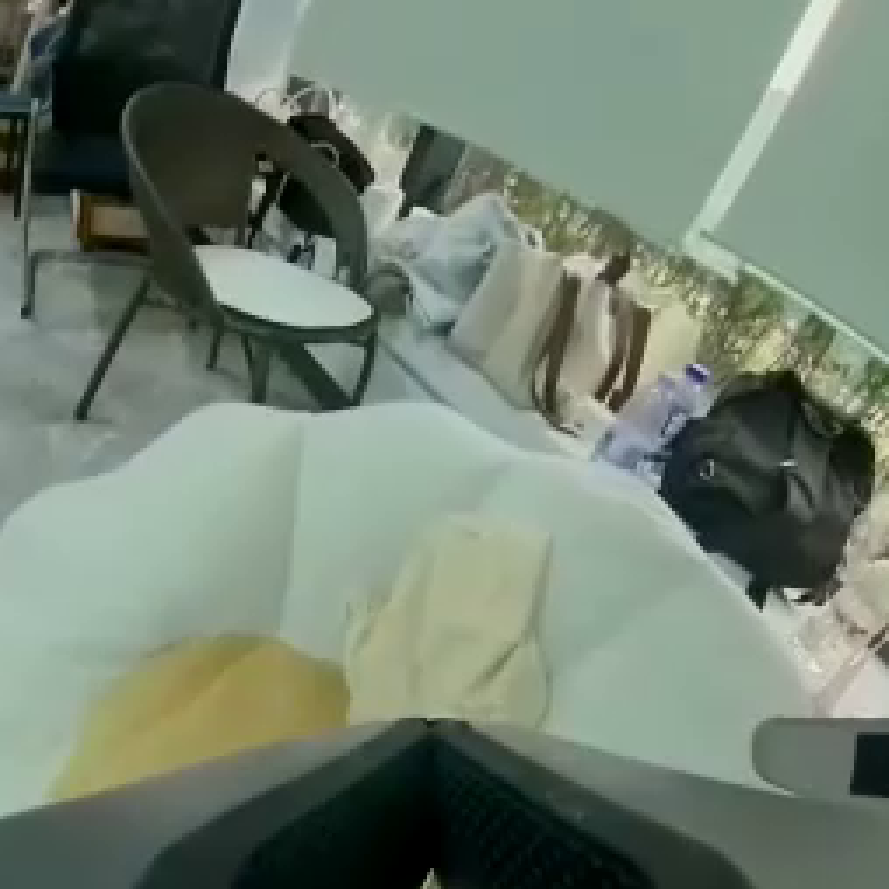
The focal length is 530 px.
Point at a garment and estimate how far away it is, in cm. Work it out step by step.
Pixel: (456, 610)
Edge pixels: (356, 616), (541, 620)
Apparent size = √((541 − 356)² + (620 − 616)²) = 185 px
True size ≈ 18.9 cm
Distance = focal length × true size ÷ apparent size = 530 × 18.9 ÷ 185 = 54.1 cm
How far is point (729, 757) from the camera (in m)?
0.39
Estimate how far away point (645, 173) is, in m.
0.85
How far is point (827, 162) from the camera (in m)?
0.63
